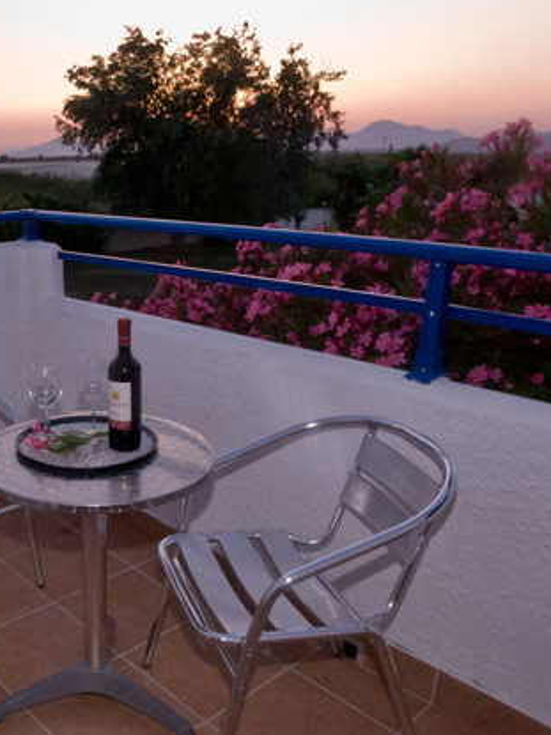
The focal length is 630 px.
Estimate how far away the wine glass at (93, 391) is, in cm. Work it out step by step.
Edge pixels: (91, 355), (91, 414)
True size ≈ 16.3 cm
Apparent size = 414 − 355 = 59 px
Depth = focal length × true size ÷ apparent size = 630 × 16.3 ÷ 59 = 174.1 cm
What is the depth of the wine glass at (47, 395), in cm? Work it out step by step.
Edge pixels: (38, 363), (47, 427)
True size ≈ 17.0 cm
Apparent size = √((47 − 38)² + (427 − 363)²) = 65 px
Depth = focal length × true size ÷ apparent size = 630 × 17.0 ÷ 65 = 164.8 cm
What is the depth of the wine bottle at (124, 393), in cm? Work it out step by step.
Edge pixels: (123, 317), (125, 452)
True size ≈ 32.2 cm
Apparent size = √((125 − 123)² + (452 − 317)²) = 135 px
Depth = focal length × true size ÷ apparent size = 630 × 32.2 ÷ 135 = 150.3 cm
